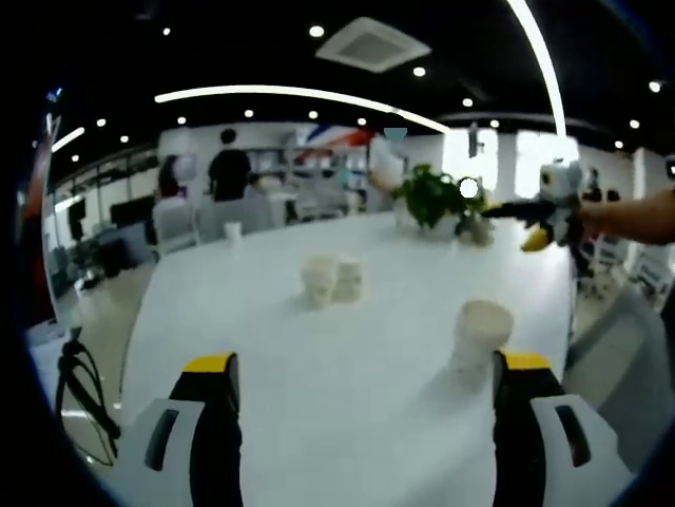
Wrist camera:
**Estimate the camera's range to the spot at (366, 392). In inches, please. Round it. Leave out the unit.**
10

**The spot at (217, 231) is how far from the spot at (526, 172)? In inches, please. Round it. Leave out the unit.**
228

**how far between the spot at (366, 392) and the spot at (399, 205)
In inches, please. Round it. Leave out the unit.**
33

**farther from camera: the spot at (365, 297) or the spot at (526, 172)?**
spot at (526, 172)

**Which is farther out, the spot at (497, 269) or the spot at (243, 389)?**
spot at (497, 269)

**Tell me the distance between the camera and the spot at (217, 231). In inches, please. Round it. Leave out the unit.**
43

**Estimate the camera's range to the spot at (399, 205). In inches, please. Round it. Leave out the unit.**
38

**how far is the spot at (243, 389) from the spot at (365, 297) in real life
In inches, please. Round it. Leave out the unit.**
12

